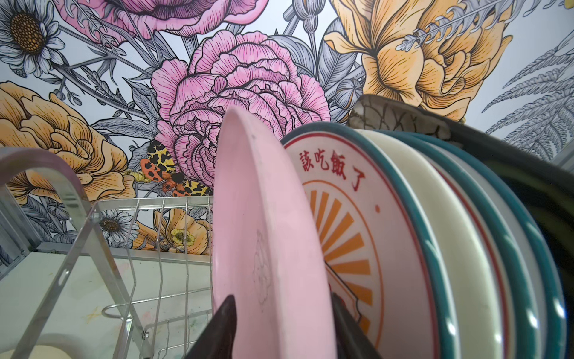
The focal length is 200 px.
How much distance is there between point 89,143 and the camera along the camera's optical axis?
1.261 feet

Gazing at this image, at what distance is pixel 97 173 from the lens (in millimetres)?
419

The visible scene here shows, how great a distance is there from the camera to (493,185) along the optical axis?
97 millimetres

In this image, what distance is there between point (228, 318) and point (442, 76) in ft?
1.573

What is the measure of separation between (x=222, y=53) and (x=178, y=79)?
86 millimetres

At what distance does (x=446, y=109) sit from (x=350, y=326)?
0.476 meters

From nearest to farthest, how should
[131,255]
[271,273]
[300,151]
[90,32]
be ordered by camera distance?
[271,273], [300,151], [90,32], [131,255]

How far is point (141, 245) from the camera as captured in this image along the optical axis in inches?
21.33

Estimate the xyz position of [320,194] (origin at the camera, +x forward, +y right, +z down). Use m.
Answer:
(0.138, 0.027, 0.003)

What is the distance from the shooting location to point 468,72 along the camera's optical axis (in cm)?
35.7

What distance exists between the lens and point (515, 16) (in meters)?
0.317

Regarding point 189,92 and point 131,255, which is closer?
point 189,92

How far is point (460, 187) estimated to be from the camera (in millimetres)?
91

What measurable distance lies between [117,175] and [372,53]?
1.764ft

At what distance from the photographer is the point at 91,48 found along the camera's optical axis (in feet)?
1.007

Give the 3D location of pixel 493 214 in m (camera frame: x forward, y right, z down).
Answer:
(0.083, 0.088, 0.009)

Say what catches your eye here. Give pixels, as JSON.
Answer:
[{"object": "plain pink round plate", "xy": [264, 217]}]

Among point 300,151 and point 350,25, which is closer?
point 300,151
